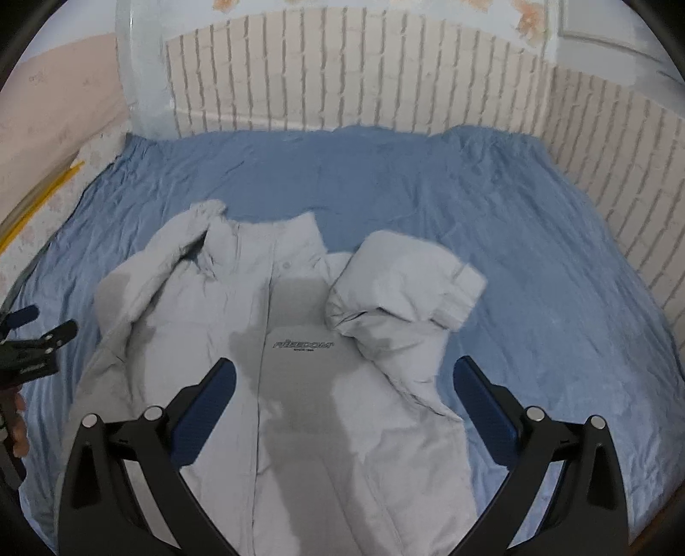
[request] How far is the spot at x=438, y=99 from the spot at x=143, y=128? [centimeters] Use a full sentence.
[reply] In the real scene, the spot at x=438, y=99 and the spot at x=143, y=128 are separated by 139.0 centimeters, point to point.
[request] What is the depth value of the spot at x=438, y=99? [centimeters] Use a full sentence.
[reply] The spot at x=438, y=99 lies at roughly 86.7 centimeters from the camera.
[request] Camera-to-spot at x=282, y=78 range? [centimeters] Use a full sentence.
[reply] The spot at x=282, y=78 appears at a camera distance of 81.7 centimeters.
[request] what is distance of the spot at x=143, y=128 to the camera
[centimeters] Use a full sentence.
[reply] Relative to the camera, the spot at x=143, y=128 sits at a depth of 84.9 centimeters.
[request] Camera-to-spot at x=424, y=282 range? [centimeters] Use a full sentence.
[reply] From where the picture was taken, the spot at x=424, y=282 is about 29.0 centimeters away.
